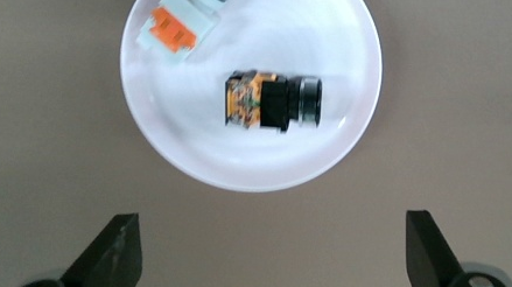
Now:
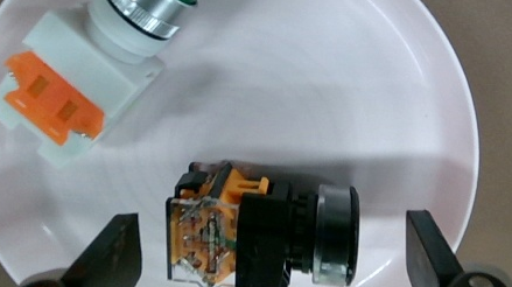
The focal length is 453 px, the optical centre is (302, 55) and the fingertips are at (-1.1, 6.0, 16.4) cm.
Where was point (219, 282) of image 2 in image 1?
[252, 125]
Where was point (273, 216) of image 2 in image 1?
[278, 89]
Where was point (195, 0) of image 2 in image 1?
out of view
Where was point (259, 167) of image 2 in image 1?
[270, 72]
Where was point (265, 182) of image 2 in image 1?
[274, 75]
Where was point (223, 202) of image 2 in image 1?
[253, 83]
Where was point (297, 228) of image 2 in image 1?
[290, 95]
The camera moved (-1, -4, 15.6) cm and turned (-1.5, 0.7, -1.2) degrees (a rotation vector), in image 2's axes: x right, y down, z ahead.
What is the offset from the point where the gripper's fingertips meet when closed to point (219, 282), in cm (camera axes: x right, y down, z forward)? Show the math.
Same point in image 1: (252, 125)
Lens distortion: small
With the camera's turn undone = (252, 125) rotated by (1.5, -0.7, 1.2) degrees = (245, 112)
Shift in y = 112 − 282 = -170 px
Pixels from centre = 112 − 55 = 57 px
Depth = (focal length × move down − pixels from centre × move ahead) ÷ shift = (453 × (-4) − 57 × 15.6) ÷ (-170) = (-1812 − 889.2) ÷ (-170) = -2701.2 ÷ (-170) = 15.9 cm
Right of the camera = (x − centre x) × depth ÷ focal length = (219 − 302) × 15.9 ÷ 453 = -2.9 cm
Down from the camera = (y − centre y) × depth ÷ focal length = (282 − 55) × 15.9 ÷ 453 = 8.0 cm
Offset = (right, down, depth) − fingertips = (-2.9, 8.0, 15.9) − (-1.1, 6.0, 16.4) = (-1.8, 2.0, -0.5) cm
Between the fingers? no
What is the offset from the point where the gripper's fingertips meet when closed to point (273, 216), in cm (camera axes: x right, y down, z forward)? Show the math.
Same point in image 1: (278, 89)
Lens distortion: small
With the camera's turn undone = (278, 89) rotated by (1.5, -0.7, 1.2) degrees = (272, 77)
Shift in y = 77 − 216 = -139 px
Pixels from centre = 77 − 55 = 22 px
Depth = (focal length × move down − pixels from centre × move ahead) ÷ shift = (453 × (-4) − 22 × 15.6) ÷ (-139) = (-1812 − 343.2) ÷ (-139) = -2155.2 ÷ (-139) = 15.5 cm
Right of the camera = (x − centre x) × depth ÷ focal length = (273 − 302) × 15.5 ÷ 453 = -1.0 cm
Down from the camera = (y − centre y) × depth ÷ focal length = (216 − 55) × 15.5 ÷ 453 = 5.5 cm
Offset = (right, down, depth) − fingertips = (-1.0, 5.5, 15.5) − (-1.1, 6.0, 16.4) = (0.1, -0.5, -0.9) cm
Between the fingers? yes
